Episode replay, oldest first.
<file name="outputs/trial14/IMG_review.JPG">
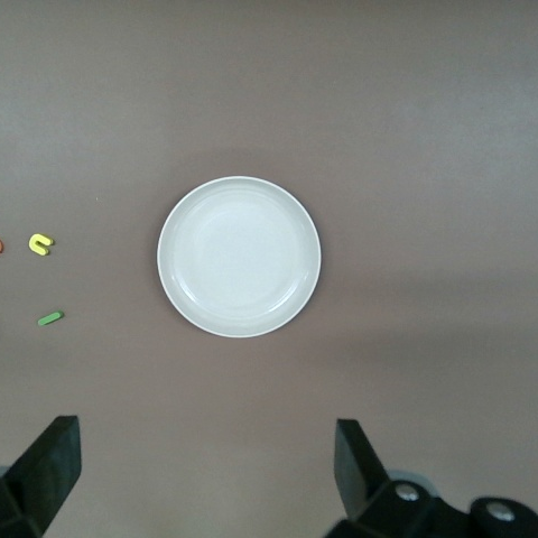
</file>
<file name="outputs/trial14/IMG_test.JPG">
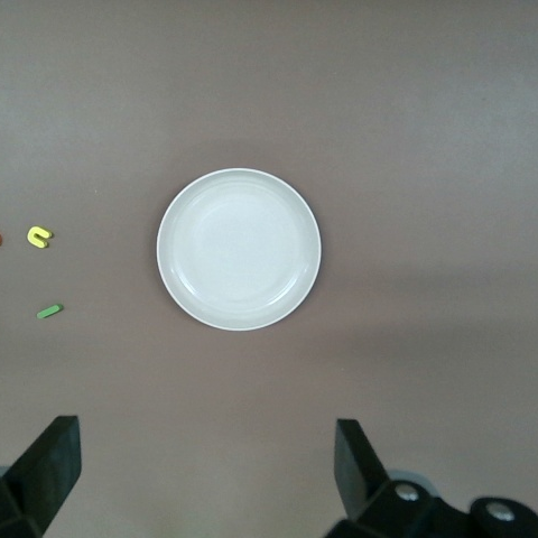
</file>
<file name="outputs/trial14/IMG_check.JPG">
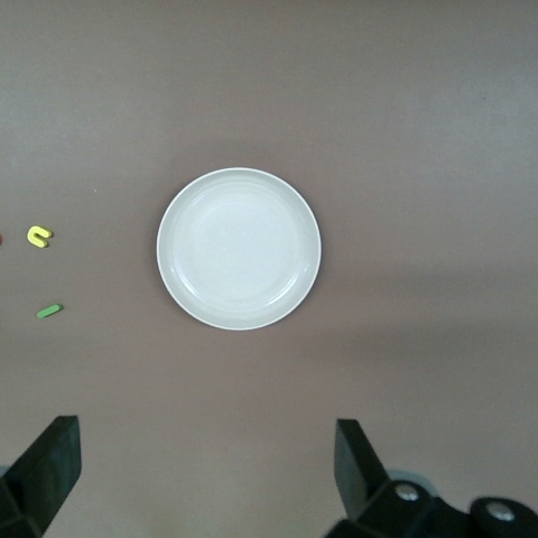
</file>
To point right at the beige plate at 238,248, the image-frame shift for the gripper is up.
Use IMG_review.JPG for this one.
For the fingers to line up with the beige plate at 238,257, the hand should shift 0.5 inches right.
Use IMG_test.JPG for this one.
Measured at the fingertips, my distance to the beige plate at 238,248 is 15.4 inches.
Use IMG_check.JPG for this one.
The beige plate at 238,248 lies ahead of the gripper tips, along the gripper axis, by 15.3 inches.
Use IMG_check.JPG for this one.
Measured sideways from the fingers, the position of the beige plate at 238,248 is 0.5 inches right.
